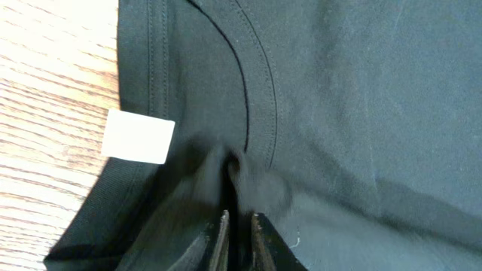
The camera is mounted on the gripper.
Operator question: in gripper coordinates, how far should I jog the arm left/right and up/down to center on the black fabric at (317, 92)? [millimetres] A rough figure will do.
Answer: 53 mm right, 25 mm up
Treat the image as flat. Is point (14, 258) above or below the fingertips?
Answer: below
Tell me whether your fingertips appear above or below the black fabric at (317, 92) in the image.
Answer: below
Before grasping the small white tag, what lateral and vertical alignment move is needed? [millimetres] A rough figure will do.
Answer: 60 mm left, 11 mm up
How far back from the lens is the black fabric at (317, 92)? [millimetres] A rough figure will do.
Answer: 168 mm
